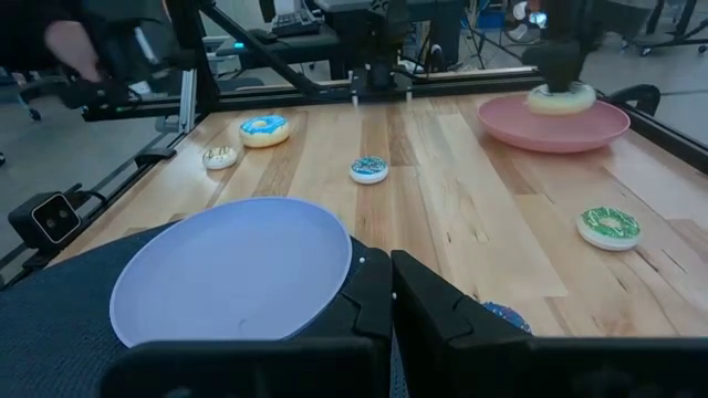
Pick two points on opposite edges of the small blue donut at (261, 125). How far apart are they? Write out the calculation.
Physical size ~ 7.2 cm
Edge pixels: (241, 126), (285, 123)
Apparent size = sqrt((285 - 241)**2 + (126 - 123)**2) = 44 px
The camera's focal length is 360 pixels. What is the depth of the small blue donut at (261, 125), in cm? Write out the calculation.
Depth = focal length * physical size / apparent size = 360 * 7.2 / 44 = 58.9 cm
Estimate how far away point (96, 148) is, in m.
2.21
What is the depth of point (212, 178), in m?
0.50
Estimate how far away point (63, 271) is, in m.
0.35
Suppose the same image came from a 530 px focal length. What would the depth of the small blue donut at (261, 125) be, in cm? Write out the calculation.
Depth = focal length * physical size / apparent size = 530 * 7.2 / 44 = 86.7 cm
